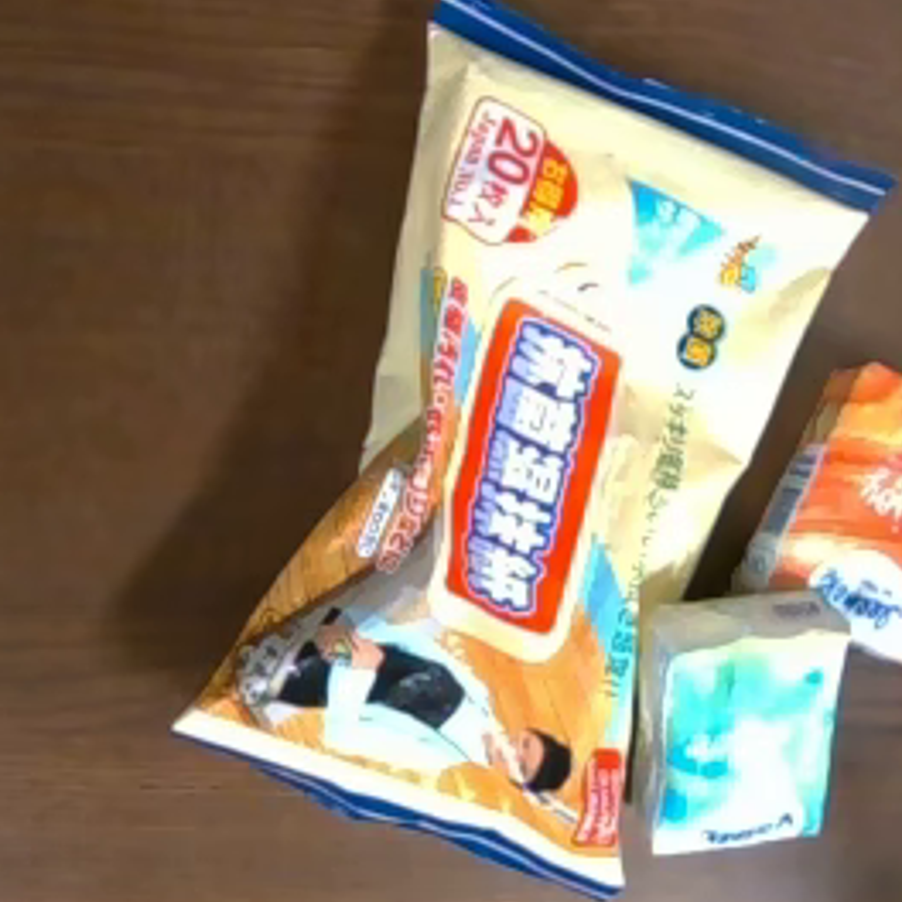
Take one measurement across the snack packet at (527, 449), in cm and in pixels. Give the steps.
Real span ≈ 21.6 cm
Edges: (387, 818), (665, 90)
Apparent span = √((665 - 387)² + (818 - 90)²) = 779 px
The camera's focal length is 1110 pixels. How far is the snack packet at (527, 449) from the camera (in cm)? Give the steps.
Depth = focal length × real span / apparent span = 1110 × 21.6 / 779 = 30.8 cm
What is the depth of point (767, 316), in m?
0.323
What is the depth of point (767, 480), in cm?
34.3
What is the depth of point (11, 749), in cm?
33.1
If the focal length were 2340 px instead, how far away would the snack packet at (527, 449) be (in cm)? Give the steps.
Depth = focal length × real span / apparent span = 2340 × 21.6 / 779 = 64.9 cm
